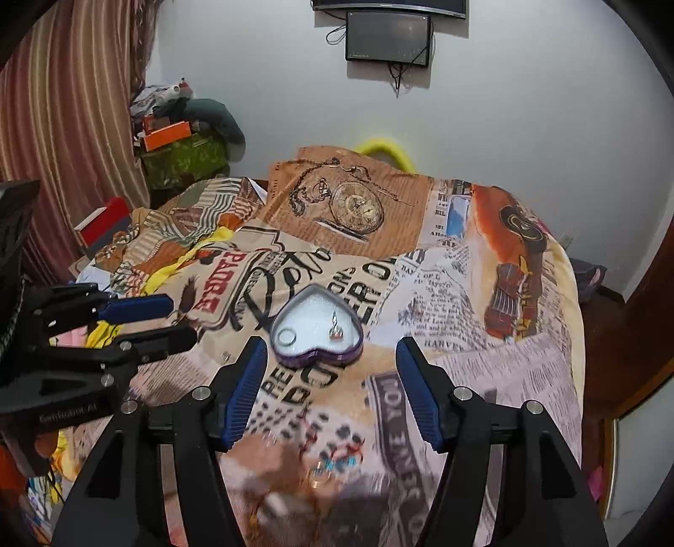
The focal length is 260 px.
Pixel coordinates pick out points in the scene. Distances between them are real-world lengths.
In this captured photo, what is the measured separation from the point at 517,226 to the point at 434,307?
405 millimetres

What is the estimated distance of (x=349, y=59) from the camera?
918mm

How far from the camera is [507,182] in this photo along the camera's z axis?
106.7 centimetres

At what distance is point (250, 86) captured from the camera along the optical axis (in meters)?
1.205

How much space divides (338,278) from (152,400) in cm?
28.9

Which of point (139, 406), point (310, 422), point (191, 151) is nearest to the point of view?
point (139, 406)

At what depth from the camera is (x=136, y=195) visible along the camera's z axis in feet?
4.334

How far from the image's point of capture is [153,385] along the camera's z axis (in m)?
0.236

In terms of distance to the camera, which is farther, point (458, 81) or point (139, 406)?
point (458, 81)

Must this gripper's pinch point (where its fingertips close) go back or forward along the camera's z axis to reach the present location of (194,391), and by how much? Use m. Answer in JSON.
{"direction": "back", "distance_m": 0.056}

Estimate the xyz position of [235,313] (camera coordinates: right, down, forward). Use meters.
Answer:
(-0.123, 0.047, 0.328)

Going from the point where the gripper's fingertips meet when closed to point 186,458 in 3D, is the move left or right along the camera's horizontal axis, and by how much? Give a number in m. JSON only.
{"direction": "left", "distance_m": 0.037}

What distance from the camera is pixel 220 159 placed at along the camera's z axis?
1.507 m

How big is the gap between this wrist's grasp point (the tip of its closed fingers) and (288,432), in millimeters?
117

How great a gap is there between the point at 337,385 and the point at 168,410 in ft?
0.659

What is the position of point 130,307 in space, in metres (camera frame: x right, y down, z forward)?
(-0.133, 0.020, 0.138)

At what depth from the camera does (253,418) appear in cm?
22.6

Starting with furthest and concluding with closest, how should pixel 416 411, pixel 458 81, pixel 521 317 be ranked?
1. pixel 458 81
2. pixel 521 317
3. pixel 416 411

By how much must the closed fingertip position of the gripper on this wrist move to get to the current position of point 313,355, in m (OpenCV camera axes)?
(-0.017, 0.044, 0.135)

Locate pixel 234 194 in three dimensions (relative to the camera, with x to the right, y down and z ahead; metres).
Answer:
(-0.372, -0.333, 0.953)

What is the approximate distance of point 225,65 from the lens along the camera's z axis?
112.9cm

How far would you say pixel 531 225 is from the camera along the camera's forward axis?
504 millimetres

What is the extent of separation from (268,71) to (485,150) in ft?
4.128

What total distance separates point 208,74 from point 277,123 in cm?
67.1

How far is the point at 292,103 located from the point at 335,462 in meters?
1.564

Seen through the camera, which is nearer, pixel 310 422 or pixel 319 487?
pixel 319 487

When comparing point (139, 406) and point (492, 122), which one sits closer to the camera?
point (139, 406)
